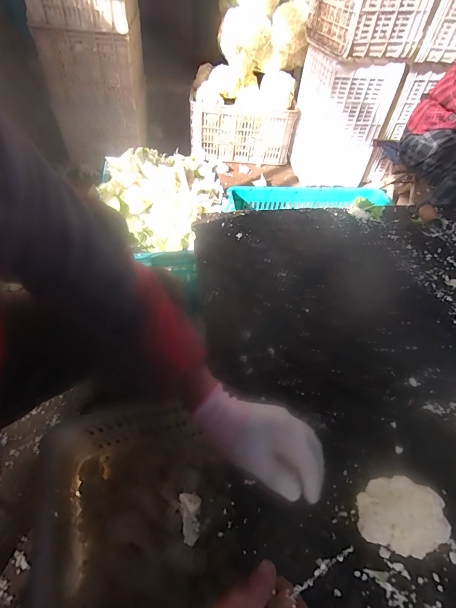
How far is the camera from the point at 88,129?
1.368 metres

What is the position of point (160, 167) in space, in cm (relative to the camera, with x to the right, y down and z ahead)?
(-19.6, -40.0, 94.1)

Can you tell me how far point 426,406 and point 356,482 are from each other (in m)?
0.163

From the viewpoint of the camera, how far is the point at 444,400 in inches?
18.70

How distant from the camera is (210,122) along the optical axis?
159.2cm

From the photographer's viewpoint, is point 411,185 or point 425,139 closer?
point 425,139

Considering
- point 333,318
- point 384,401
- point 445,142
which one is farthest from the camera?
point 445,142

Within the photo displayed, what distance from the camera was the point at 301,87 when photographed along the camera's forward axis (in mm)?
1572

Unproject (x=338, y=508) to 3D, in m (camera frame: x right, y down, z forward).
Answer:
(0.131, 0.243, 0.382)

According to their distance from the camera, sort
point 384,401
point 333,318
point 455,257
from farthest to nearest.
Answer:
point 455,257 → point 333,318 → point 384,401

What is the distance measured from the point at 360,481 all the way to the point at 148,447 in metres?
0.379

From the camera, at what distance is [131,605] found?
0.461m

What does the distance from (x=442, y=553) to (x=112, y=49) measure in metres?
1.677

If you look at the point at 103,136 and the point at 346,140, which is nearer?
the point at 103,136

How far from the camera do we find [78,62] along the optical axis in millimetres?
1239

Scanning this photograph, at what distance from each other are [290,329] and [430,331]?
24.9 cm

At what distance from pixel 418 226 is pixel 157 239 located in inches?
27.22

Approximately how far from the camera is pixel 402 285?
642 millimetres

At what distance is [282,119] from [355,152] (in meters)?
0.396

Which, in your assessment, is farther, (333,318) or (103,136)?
(103,136)

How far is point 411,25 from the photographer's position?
1.178 metres

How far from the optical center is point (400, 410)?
46.5cm

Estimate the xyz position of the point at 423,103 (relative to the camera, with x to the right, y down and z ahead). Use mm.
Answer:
(729, -749, 1200)
